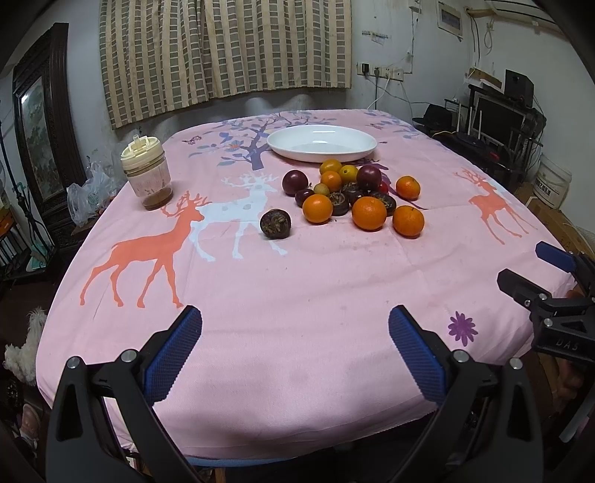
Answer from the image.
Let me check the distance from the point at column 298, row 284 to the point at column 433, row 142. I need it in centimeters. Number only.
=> 64.6
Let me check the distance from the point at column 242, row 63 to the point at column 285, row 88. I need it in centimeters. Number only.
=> 30.6
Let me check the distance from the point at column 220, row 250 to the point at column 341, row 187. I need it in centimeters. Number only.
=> 21.0
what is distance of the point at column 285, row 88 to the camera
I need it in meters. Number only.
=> 1.091
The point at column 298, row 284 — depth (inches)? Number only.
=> 9.0
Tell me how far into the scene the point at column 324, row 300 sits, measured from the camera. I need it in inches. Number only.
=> 8.2
